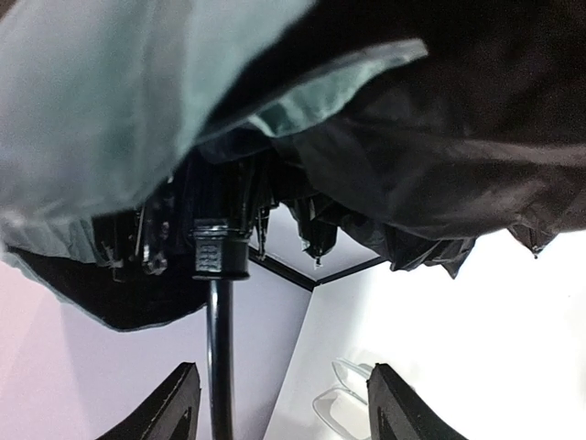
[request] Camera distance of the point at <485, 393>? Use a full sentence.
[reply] The depth of the point at <485, 393> is 12.3 inches.
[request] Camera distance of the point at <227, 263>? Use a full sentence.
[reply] The depth of the point at <227, 263> is 4.1 inches.
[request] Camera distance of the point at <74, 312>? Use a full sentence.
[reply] The depth of the point at <74, 312> is 25.6 inches.
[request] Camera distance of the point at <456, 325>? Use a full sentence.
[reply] The depth of the point at <456, 325> is 16.8 inches.
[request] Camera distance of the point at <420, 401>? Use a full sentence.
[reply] The depth of the point at <420, 401> is 2.6 inches.
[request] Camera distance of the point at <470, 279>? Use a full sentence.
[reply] The depth of the point at <470, 279> is 17.7 inches.
